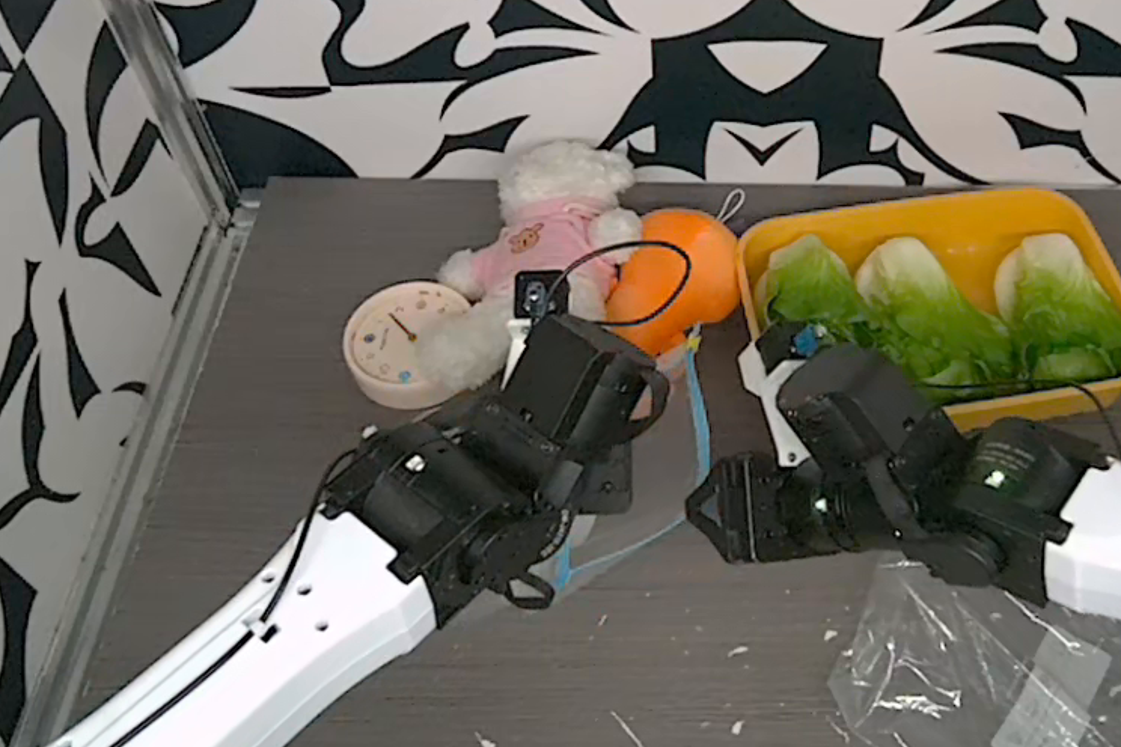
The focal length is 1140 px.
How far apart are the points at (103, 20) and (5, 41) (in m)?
0.152
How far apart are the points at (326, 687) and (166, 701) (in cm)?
6.2
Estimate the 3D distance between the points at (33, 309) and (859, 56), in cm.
78.4
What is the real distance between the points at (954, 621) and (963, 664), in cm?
3.8
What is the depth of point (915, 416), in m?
0.598
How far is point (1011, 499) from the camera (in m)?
0.553
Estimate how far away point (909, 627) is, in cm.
87.9
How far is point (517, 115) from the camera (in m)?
1.199
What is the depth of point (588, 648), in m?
0.912
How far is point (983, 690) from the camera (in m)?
0.877
